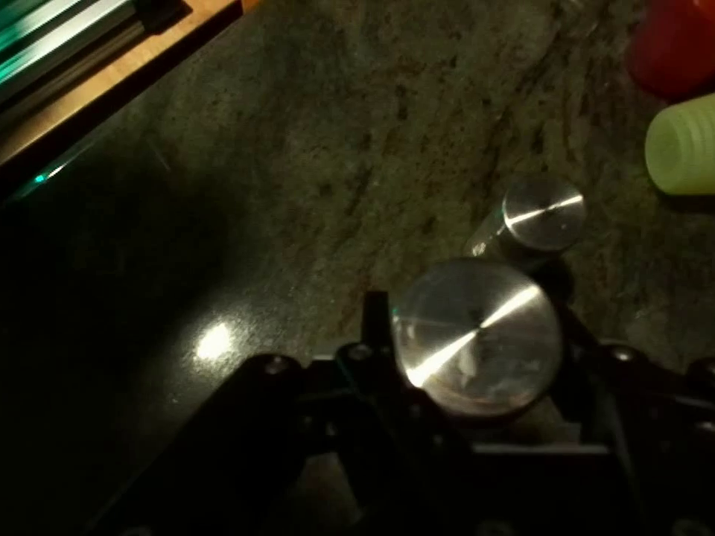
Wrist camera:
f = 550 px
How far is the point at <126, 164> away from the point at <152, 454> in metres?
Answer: 0.187 meters
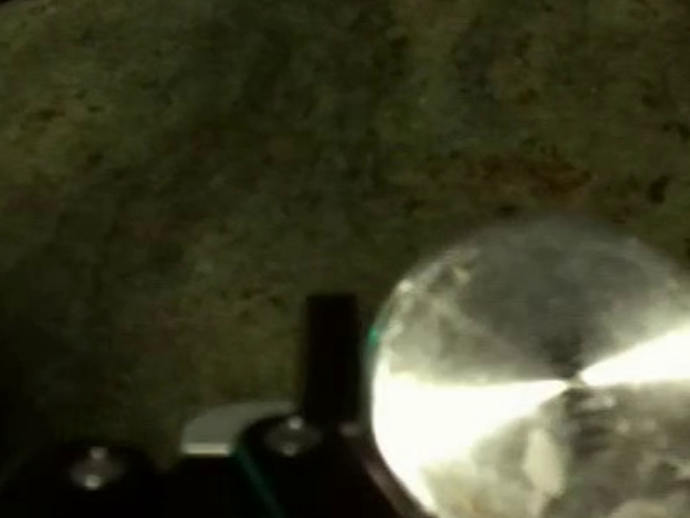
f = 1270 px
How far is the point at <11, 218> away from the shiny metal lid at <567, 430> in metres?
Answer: 0.225 meters
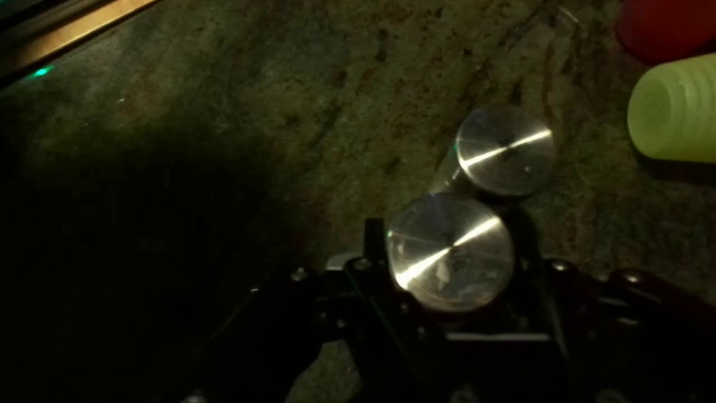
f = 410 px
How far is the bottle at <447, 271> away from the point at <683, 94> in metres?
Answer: 0.196 meters
